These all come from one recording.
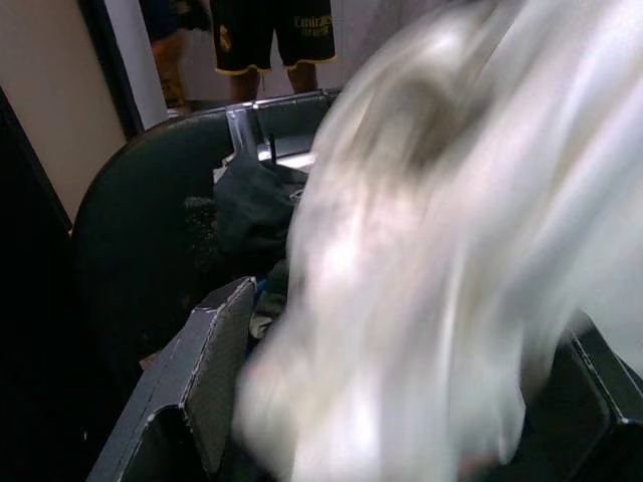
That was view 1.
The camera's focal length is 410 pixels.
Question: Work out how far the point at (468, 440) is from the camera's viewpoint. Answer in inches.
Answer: 2.7 inches.

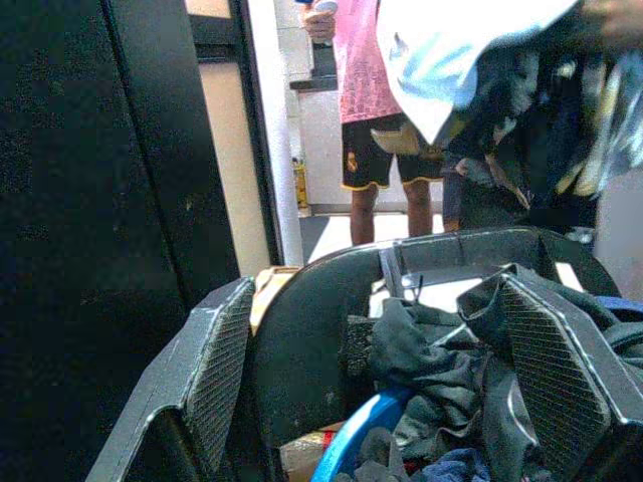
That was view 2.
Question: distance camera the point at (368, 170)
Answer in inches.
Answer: 46.1 inches.

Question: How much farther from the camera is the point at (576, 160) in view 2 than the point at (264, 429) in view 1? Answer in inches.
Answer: 15.2 inches.

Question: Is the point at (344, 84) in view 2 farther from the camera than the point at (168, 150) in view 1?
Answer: Yes.

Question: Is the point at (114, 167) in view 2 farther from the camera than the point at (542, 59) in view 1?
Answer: Yes.

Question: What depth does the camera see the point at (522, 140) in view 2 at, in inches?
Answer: 19.0 inches.

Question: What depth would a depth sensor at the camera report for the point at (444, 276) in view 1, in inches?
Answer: 2.7 inches.

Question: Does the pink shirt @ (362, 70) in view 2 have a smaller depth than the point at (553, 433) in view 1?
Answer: No.

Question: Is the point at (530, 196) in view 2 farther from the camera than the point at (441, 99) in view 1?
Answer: Yes.

